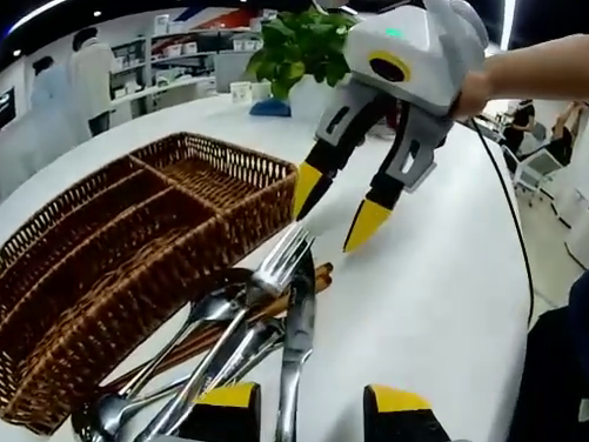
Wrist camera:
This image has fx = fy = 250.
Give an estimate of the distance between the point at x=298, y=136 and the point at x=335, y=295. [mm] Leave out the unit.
366

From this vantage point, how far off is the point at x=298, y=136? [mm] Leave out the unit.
475

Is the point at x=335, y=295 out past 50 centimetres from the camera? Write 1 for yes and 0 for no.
0

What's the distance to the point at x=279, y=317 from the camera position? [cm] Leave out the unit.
16.9

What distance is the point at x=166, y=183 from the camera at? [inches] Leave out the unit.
9.1

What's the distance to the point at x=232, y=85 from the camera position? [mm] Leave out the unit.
750

